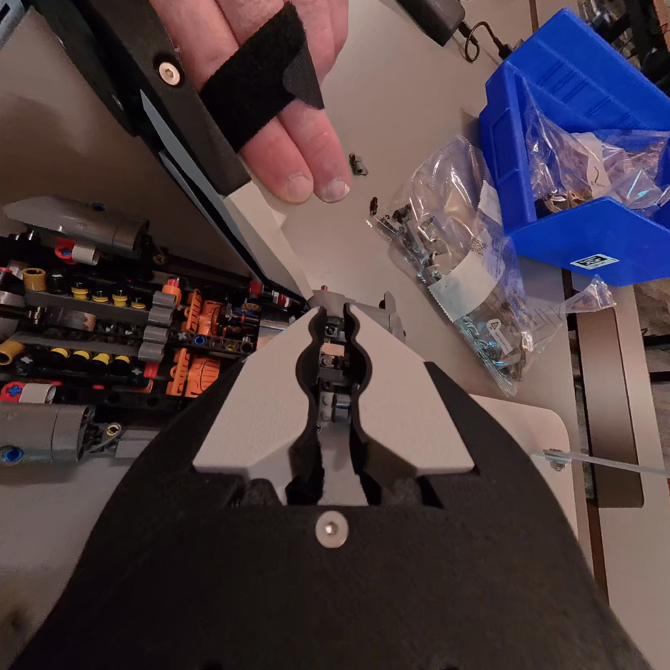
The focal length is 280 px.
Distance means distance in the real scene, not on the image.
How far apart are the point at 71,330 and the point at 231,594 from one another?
15.2 centimetres

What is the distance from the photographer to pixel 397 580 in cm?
4.4

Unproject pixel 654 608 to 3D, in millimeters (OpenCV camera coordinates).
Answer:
(344, 295, 302)

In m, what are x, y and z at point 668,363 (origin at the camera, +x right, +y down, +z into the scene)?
(2.098, 0.177, 1.767)

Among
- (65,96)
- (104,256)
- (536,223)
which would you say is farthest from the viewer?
(536,223)

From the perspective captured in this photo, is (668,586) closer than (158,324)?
No

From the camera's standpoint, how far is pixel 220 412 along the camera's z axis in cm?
7.6

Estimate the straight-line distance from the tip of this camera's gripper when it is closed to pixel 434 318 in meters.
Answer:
0.145

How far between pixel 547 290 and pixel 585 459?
0.204 m

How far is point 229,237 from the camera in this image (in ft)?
0.475

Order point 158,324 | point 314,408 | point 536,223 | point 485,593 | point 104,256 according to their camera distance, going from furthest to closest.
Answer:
point 536,223
point 104,256
point 158,324
point 314,408
point 485,593

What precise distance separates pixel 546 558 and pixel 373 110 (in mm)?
358

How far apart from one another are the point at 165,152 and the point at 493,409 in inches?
12.10

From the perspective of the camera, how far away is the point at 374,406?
79 millimetres

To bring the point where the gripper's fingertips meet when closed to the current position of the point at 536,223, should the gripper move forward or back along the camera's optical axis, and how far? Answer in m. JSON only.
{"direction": "forward", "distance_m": 0.107}

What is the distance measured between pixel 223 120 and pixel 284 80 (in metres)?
0.027

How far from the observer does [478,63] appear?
39.4 centimetres

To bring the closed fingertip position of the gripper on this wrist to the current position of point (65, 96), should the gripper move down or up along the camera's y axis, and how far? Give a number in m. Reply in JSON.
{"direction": "up", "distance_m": 0.136}

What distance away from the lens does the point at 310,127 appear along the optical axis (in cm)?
11.6

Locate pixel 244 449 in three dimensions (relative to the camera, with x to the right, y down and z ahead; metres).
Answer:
(-0.022, 0.027, 0.067)

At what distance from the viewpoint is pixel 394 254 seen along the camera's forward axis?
0.854ft

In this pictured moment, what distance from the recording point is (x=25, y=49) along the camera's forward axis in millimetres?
174

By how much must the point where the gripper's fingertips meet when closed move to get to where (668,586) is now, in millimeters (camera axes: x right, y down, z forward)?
(378, 300, 167)

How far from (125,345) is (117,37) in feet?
0.390

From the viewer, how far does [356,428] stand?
7.8 cm

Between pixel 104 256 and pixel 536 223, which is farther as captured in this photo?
pixel 536 223
